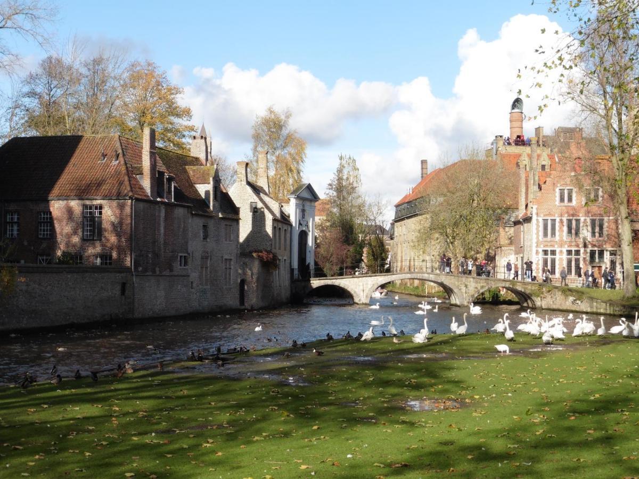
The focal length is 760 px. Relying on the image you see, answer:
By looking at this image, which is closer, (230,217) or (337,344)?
(337,344)

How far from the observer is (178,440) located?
12242 millimetres

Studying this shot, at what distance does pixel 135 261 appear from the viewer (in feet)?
142

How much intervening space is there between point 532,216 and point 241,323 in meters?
29.0

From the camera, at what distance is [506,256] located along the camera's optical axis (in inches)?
2904

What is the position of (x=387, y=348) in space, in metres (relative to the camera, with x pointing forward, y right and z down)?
(26.80, 2.40, 3.83)

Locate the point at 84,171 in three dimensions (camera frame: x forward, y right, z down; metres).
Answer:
(45.03, -13.84, -4.03)

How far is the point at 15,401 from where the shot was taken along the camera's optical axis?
645 inches

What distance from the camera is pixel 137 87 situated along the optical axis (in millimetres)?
59281

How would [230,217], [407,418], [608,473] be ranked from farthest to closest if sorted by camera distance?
[230,217], [407,418], [608,473]

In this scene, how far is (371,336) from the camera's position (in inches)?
1197

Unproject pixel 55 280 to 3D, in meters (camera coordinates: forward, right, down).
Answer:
(37.56, -12.99, 2.00)

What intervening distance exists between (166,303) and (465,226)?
2983 centimetres

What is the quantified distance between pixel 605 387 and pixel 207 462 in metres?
9.41

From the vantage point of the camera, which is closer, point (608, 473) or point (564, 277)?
point (608, 473)

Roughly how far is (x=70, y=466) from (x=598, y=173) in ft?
143

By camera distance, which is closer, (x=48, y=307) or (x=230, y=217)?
(x=48, y=307)

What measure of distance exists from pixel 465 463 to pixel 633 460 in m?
2.13

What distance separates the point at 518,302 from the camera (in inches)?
2420

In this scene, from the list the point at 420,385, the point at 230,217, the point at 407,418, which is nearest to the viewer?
the point at 407,418

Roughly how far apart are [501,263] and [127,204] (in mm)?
41738

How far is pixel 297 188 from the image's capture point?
72562mm

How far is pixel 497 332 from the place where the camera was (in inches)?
1270
